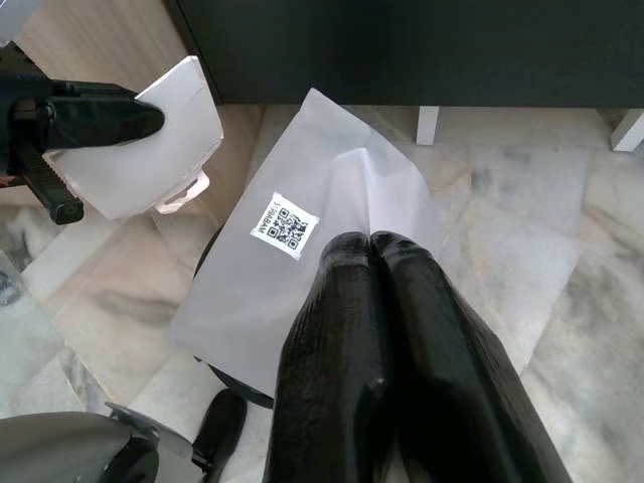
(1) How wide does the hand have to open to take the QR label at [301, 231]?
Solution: About 1.6 centimeters
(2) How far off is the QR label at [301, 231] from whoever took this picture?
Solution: About 12.8 centimeters
